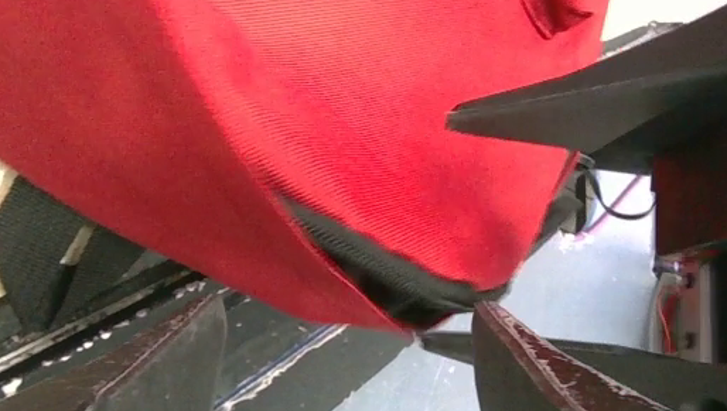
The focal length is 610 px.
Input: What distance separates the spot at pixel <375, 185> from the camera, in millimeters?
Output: 189 mm
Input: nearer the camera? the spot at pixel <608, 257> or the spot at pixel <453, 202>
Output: The spot at pixel <453, 202>
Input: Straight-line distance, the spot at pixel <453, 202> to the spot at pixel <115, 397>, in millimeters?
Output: 153 mm
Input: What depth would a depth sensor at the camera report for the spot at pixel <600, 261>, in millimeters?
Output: 638 mm
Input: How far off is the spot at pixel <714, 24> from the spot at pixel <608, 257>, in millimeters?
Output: 537 mm
